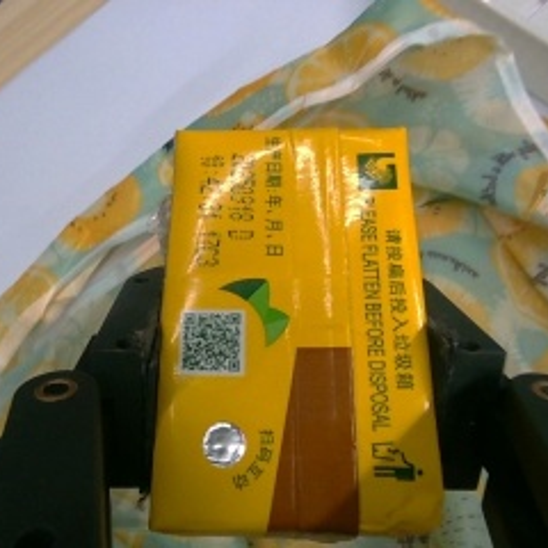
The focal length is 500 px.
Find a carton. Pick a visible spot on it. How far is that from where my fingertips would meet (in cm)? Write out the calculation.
Where the fingertips would meet: at (275, 302), depth ~ 11.2 cm
Carton: at (297, 332), depth ~ 8.0 cm
Ahead = object depth - fingertip depth = 8.0 - 11.2 = -3.2 cm
Right of the fingertips ~ 0.1 cm
Down from the fingertips ~ 0.3 cm
Straight-line distance = sqrt(ahead**2 + right**2 + down**2) = sqrt((-3.2)**2 + 0.1**2 + 0.3**2) = 3.2 cm
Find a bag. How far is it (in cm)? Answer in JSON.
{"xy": [546, 263], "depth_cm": 19.2}
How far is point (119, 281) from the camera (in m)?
0.223
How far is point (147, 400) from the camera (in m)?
0.075
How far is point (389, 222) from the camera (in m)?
0.086
